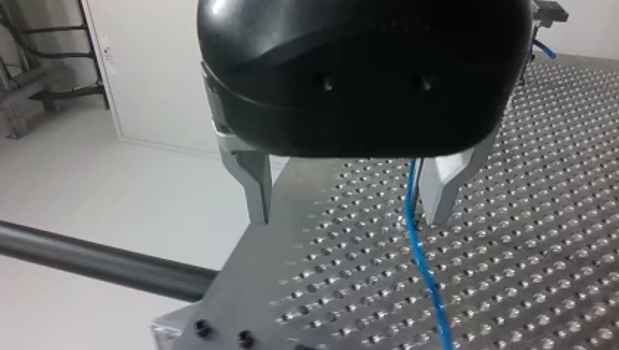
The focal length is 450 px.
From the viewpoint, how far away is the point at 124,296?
1.183 m

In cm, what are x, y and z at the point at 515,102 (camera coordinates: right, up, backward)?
(27.5, 9.7, -60.0)

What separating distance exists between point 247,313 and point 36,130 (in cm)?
188.6

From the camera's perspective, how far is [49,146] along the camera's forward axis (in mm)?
1741

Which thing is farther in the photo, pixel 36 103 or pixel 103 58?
pixel 36 103

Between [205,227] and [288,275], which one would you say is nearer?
[288,275]

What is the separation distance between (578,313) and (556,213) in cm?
12.0

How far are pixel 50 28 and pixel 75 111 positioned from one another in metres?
0.351

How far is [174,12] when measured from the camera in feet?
4.631

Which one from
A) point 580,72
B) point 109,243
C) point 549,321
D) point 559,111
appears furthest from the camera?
point 109,243

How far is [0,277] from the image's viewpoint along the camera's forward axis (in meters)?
1.224

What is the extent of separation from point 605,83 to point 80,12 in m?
1.775

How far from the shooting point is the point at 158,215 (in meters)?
1.420

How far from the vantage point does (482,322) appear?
1.007 ft

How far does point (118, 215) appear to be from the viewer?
1415 mm

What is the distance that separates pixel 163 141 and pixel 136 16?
1.516ft

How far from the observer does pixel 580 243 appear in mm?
374

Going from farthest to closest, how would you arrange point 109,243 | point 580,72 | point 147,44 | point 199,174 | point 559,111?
point 199,174 > point 147,44 > point 109,243 > point 580,72 > point 559,111

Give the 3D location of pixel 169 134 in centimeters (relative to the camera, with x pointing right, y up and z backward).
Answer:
(-52.5, 15.2, -169.2)

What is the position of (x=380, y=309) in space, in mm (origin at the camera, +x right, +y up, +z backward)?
(50, -95, -314)

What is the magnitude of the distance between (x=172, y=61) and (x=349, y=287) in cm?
136.1

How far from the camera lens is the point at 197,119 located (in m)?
1.620

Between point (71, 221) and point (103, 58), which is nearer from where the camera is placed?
point (71, 221)
